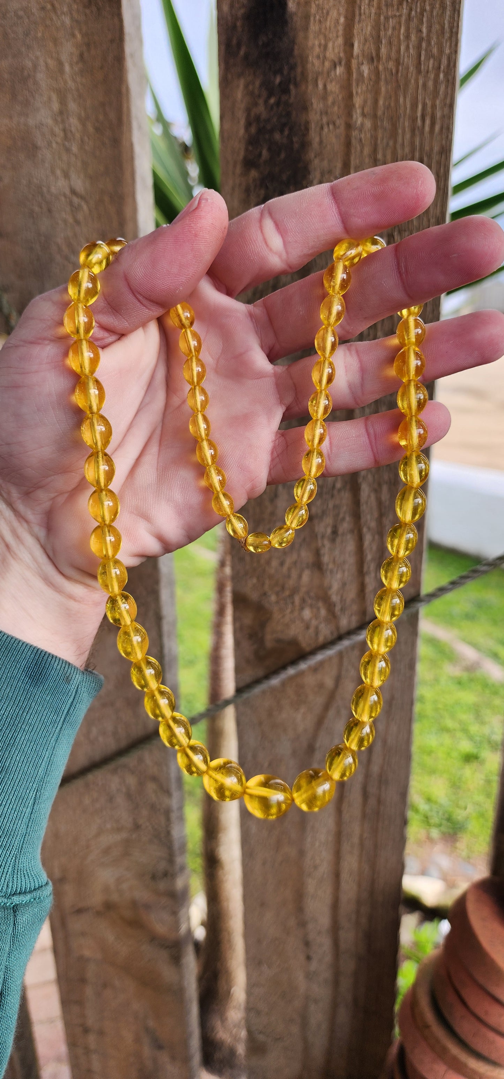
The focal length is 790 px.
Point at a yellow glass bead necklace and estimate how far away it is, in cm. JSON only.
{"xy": [237, 526], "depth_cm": 27.1}
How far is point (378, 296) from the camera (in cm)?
25.0
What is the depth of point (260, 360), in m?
0.27
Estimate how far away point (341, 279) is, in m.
0.25
